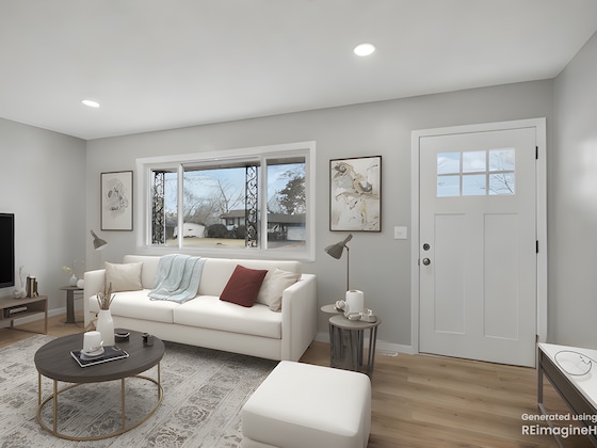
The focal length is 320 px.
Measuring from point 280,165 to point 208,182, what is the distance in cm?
107

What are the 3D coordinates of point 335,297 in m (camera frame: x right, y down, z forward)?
(0.39, 0.77, 3.31)

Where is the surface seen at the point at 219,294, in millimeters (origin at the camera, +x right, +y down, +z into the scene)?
(-867, 778, 3502)

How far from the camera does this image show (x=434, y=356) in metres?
2.96

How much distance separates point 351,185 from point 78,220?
4.01 metres

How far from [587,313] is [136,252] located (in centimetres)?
479

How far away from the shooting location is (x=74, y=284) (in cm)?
412

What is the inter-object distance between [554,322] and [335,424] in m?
2.29

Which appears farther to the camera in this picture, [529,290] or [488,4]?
[529,290]

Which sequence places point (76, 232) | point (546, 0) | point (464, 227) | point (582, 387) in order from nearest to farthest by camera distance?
1. point (582, 387)
2. point (546, 0)
3. point (464, 227)
4. point (76, 232)

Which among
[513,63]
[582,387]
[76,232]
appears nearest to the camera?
[582,387]

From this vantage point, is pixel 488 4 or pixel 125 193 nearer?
pixel 488 4

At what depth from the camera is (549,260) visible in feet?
8.59

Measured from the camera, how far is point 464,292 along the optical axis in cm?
287

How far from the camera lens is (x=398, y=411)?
213 cm

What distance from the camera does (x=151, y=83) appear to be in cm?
286

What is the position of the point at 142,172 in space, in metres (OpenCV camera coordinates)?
(-2.13, -0.71, 4.40)

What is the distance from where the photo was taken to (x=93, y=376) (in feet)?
6.05

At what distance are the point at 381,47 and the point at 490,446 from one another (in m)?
2.61

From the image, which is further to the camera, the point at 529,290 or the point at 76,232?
the point at 76,232

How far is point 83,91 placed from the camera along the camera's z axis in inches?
120

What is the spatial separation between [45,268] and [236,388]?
3.45 metres

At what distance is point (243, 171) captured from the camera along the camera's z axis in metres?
3.95
